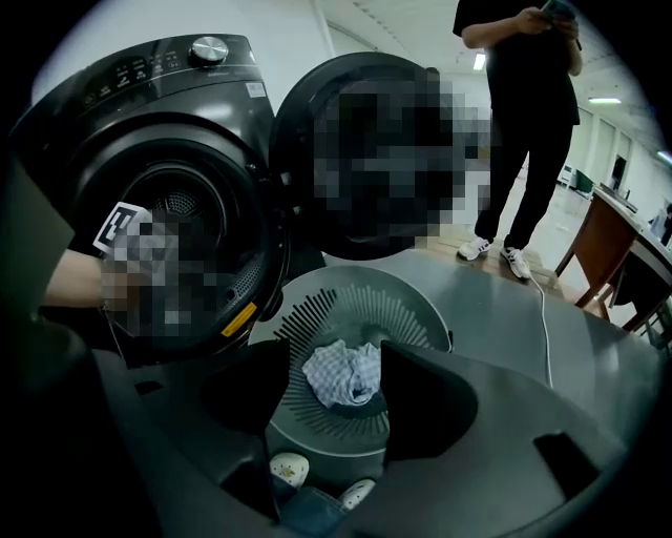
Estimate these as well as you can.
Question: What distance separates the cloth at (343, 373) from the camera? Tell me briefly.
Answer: About 35.5cm.

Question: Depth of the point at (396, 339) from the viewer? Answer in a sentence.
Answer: The point at (396, 339) sits about 43.4cm away.

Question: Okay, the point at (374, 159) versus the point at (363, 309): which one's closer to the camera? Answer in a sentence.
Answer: The point at (374, 159) sits closer.

